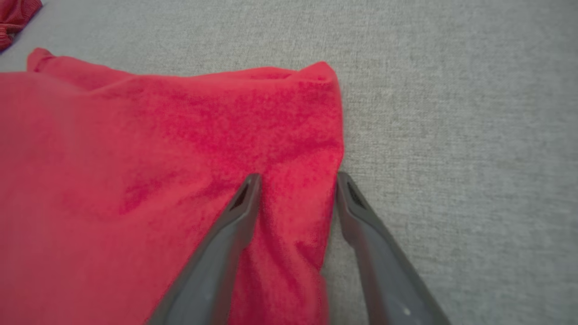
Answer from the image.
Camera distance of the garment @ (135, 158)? Somewhere near 4 inches.
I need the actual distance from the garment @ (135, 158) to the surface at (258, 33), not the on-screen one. Somewhere around 4 inches.
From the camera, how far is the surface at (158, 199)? Around 4 inches.
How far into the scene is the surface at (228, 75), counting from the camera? About 5 inches.
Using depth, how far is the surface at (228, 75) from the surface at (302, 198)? Roughly 3 inches.
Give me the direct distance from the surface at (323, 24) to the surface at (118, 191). That's roughly 6 inches.
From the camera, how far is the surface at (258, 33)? Close to 6 inches.
